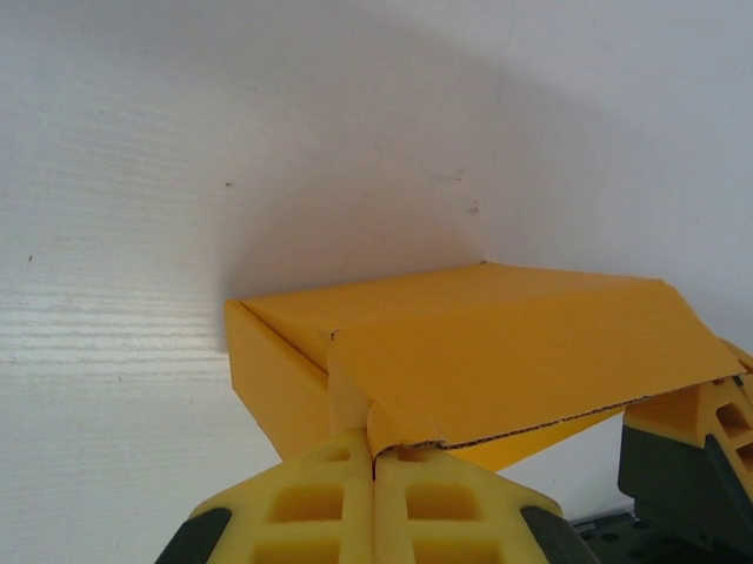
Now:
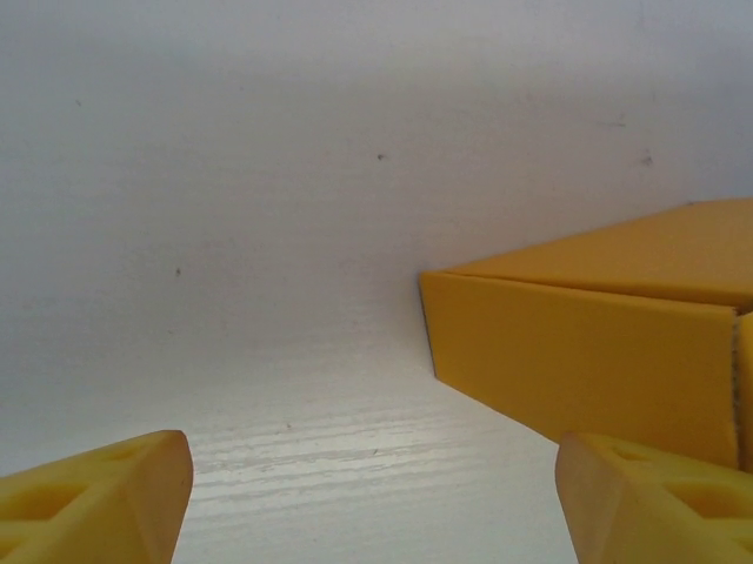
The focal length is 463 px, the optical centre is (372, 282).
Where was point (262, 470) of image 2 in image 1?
[94, 406]
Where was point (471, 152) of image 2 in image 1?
[313, 188]
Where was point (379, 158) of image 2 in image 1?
[227, 185]
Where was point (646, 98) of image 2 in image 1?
[486, 159]
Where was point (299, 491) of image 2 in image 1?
[123, 422]
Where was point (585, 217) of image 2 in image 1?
[406, 249]
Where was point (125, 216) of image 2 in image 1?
out of view
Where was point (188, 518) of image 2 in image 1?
[27, 433]
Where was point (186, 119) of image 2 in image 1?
[46, 134]
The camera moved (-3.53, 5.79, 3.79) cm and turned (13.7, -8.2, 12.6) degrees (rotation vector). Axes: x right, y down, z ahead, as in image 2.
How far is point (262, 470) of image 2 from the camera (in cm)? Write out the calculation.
Match in image 1: (94, 406)
Lens distortion: small
Without the rotation = (94, 406) rotated by (-13.7, 8.2, -12.6) degrees = (199, 576)
Parallax in y = 576 - 470 = 106 px
Pixels from centre = 576 - 282 = 294 px
Depth = (focal length · move down - pixels from centre · move ahead) / parallax = (463 · 5.79 - 294 · 3.79) / 106 = (2680.77 - 1114.26) / 106 = 1566.51 / 106 = 14.8 cm
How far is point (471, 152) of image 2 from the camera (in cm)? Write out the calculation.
Match in image 1: (313, 188)
Lens distortion: small
Without the rotation = (313, 188) rotated by (-13.7, 8.2, -12.6) degrees = (373, 307)
Parallax in y = 307 - 152 = 155 px
Pixels from centre = 307 - 282 = 25 px
Depth = (focal length · move down - pixels from centre · move ahead) / parallax = (463 · 5.79 - 25 · 3.79) / 155 = (2680.77 - 94.75) / 155 = 2586.02 / 155 = 16.7 cm
